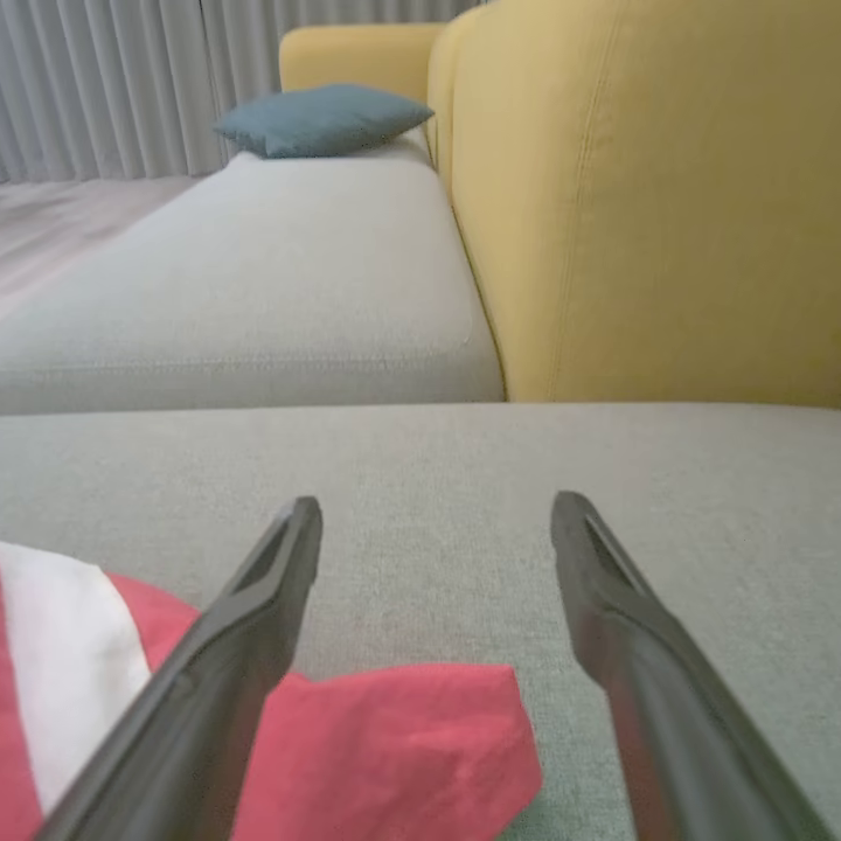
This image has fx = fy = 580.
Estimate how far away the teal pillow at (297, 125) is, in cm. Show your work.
Real size ≈ 53.7 cm
Edges: (228, 137), (424, 105)
Apparent size = √((424 - 228)² + (137 - 105)²) = 199 px
Distance from the camera = focal length · real size / apparent size = 580 · 53.7 / 199 = 156.5 cm
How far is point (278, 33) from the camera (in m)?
3.006
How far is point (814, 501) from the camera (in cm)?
30.3
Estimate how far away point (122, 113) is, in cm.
314.4
